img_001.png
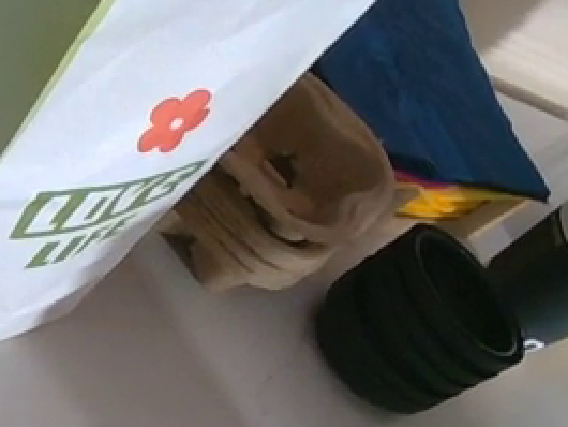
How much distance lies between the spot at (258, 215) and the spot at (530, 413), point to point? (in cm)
29.2
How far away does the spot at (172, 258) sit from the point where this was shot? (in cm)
45.1
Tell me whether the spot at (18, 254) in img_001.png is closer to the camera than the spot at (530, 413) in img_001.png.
Yep
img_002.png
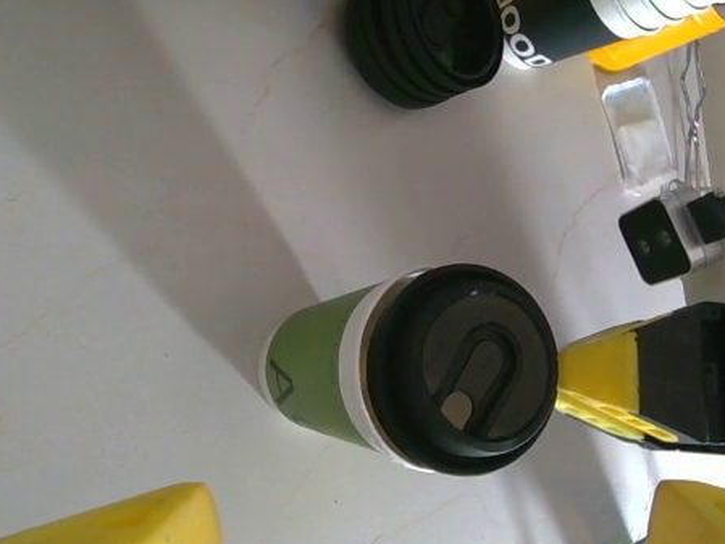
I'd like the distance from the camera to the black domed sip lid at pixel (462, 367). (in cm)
24.3
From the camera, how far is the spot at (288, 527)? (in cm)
34.1
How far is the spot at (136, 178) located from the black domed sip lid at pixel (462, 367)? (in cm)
18.4
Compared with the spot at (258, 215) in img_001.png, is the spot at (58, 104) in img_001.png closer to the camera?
Yep
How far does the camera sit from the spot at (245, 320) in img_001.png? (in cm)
46.1
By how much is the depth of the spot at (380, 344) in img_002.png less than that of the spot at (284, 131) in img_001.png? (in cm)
21.5
